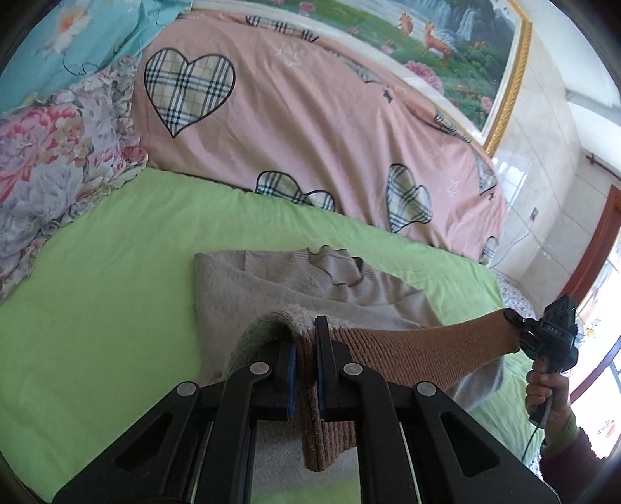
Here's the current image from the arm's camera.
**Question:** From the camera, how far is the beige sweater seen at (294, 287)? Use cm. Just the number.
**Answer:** 38.0

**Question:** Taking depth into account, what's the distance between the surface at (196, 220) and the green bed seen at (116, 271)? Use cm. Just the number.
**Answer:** 17.8

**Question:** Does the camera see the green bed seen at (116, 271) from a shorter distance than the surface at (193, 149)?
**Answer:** yes

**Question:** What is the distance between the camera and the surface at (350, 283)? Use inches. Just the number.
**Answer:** 17.9

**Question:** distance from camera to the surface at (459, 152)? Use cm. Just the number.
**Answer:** 65.8

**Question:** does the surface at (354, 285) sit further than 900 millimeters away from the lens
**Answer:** no

